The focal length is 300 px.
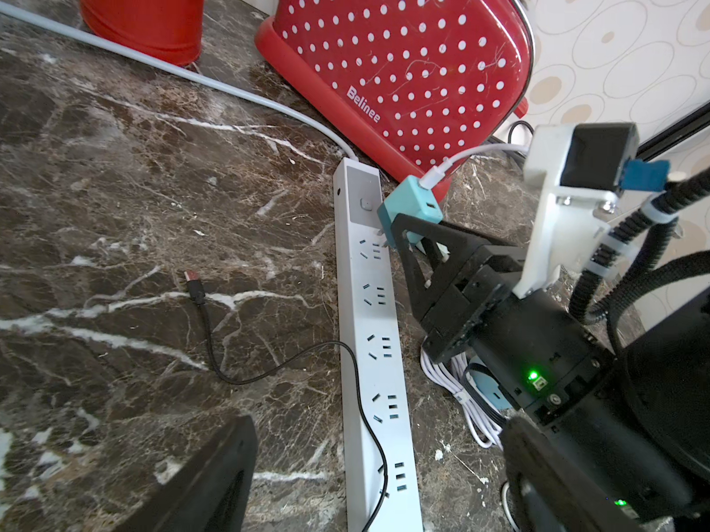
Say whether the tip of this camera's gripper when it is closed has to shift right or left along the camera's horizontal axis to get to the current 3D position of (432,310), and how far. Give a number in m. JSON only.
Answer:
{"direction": "right", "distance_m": 0.040}

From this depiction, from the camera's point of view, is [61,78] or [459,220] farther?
[459,220]

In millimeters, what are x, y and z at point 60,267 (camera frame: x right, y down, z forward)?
(-180, 1, 197)

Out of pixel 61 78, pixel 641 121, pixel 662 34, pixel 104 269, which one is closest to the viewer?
pixel 104 269

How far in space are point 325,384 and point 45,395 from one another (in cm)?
15.9

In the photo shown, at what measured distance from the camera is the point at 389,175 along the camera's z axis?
1.265ft

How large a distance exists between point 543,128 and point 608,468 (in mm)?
162

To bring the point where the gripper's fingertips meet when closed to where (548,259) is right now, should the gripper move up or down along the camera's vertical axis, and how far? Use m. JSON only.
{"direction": "up", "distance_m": 0.054}

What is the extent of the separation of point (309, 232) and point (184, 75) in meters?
0.180

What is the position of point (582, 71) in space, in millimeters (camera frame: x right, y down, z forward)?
(433, -346, 533)

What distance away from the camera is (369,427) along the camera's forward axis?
209 mm

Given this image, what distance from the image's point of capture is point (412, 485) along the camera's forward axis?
208mm

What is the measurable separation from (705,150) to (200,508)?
97.8 cm

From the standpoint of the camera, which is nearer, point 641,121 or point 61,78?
point 61,78

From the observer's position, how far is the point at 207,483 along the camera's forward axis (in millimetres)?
74

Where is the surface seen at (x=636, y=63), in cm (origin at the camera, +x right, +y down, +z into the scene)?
(52.3, -35.2, 51.3)

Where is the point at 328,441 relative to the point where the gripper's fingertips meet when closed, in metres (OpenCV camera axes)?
(-0.026, 0.072, 0.129)

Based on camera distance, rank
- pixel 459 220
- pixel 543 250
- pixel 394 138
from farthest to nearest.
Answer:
pixel 459 220, pixel 394 138, pixel 543 250

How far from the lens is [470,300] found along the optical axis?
15.6 centimetres

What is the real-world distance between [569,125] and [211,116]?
0.295 metres

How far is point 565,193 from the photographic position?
0.492 ft

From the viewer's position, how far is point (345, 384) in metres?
0.236

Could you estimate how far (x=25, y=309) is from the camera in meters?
0.183

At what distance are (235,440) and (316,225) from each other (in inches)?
8.95

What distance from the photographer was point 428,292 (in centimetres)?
19.3

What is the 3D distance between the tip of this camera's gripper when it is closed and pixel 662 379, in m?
0.111
